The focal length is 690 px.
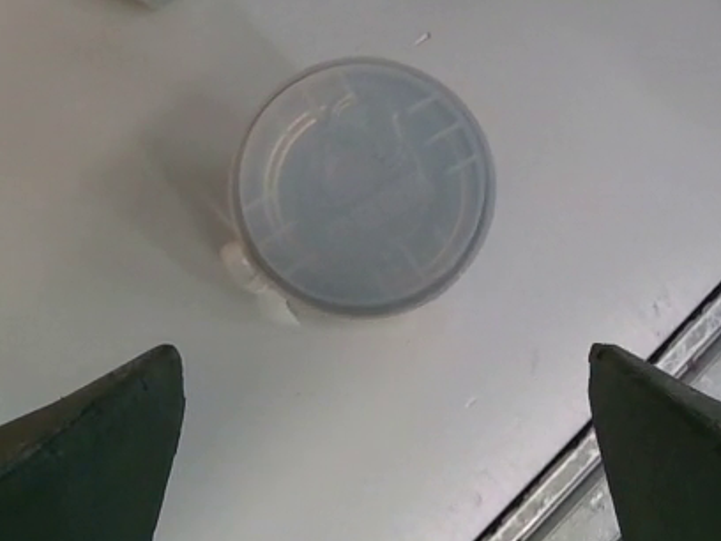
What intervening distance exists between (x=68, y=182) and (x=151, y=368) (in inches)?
8.33

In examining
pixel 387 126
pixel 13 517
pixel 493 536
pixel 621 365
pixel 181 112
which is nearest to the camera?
pixel 13 517

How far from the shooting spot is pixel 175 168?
31.5 cm

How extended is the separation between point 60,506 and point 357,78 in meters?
0.118

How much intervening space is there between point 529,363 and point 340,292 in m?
0.163

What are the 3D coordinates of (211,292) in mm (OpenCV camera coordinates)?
(-66, 10, 309)

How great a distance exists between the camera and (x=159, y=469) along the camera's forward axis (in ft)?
0.446

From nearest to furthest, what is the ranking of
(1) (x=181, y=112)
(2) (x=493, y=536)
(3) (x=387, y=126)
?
1. (3) (x=387, y=126)
2. (2) (x=493, y=536)
3. (1) (x=181, y=112)

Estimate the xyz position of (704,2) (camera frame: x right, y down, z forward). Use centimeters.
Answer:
(16.5, -12.8, 32.1)

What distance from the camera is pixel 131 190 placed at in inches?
12.38

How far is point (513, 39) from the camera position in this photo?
1.050ft

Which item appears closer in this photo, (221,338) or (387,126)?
(387,126)

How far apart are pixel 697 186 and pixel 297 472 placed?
8.81 inches

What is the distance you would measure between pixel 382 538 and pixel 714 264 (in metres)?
0.195

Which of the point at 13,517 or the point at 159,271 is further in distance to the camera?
the point at 159,271

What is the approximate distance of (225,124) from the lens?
0.317 metres

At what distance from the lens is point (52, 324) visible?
0.309 meters

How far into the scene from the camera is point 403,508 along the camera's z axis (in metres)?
0.299

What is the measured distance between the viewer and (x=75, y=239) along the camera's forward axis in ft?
1.025

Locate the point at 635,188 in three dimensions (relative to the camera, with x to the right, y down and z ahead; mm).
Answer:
(127, -38, 312)

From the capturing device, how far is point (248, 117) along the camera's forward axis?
31.8 centimetres

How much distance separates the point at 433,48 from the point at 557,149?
74 mm

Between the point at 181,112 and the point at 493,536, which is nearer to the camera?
the point at 493,536
